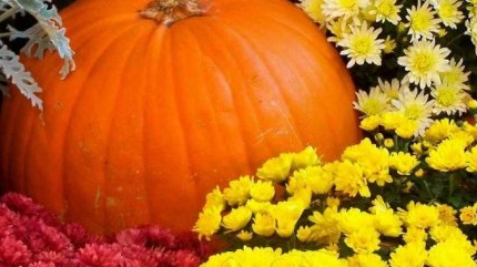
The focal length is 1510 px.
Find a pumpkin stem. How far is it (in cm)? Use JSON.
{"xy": [172, 8], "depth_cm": 156.0}
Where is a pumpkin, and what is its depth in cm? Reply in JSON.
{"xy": [170, 101], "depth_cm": 148.3}
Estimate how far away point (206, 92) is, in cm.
148.2
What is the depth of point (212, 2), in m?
1.583
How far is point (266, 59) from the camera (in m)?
1.502
